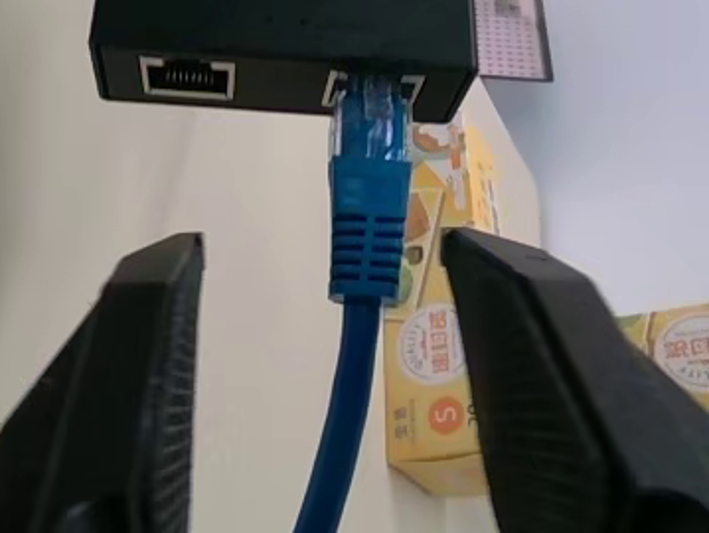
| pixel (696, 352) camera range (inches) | 16.3 |
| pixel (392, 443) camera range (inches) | 15.4 |
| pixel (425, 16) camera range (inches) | 4.6 |
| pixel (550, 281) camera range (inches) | 3.2 |
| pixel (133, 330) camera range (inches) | 2.9 |
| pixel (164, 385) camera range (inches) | 2.8 |
